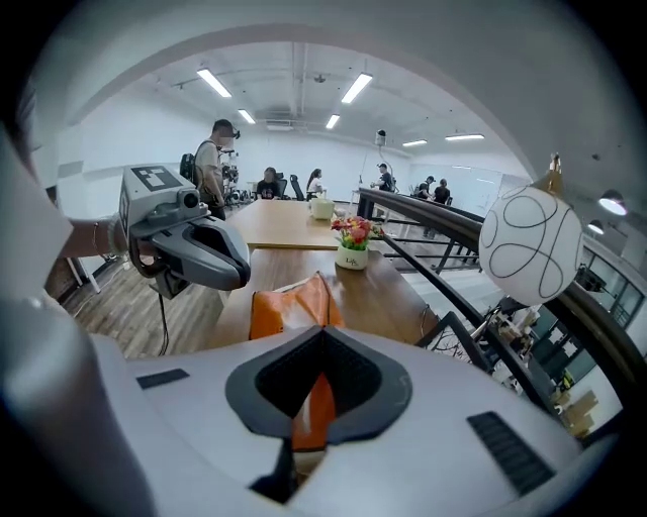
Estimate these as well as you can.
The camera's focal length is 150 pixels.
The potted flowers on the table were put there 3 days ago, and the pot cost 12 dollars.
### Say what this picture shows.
It shows a wide-angle view from a gripper grasping an orange item at a wooden table in a bright indoor space with people in the background.

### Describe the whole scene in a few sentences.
A gripper with dark jaws is holding a soft orange packet at a wooden table, with another handheld gripper device visible on the left. Beyond it is a bright white room with ceiling strip lights, a dark railing and several people standing or sitting in the background. A pot of colourful flowers stands on the table, and a round white object with dark curved lines is on the right.

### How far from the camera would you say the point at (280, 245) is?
67.2 centimeters

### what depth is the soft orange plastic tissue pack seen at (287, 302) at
13.5 centimeters

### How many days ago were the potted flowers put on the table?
The potted flowers were put there 3 days ago.

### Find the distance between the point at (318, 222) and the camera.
101.8 centimeters

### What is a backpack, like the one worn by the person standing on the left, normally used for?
It is used for carrying belongings on a person's back.

